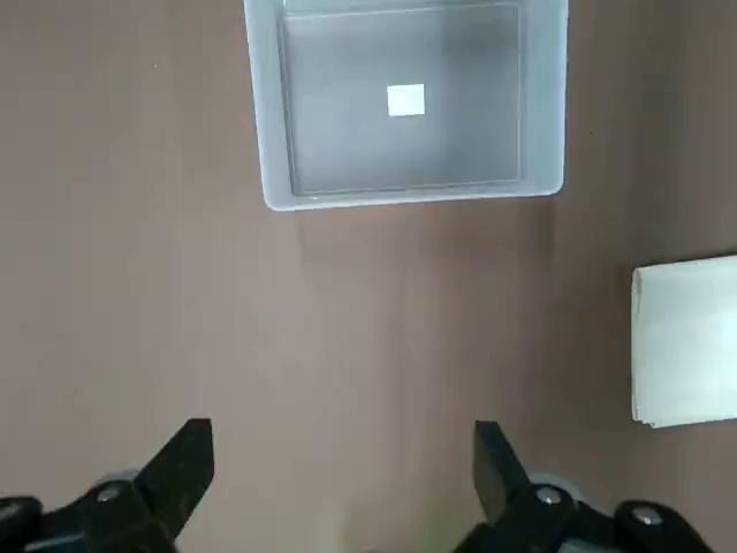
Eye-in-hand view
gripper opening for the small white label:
44mm
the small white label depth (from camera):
554mm
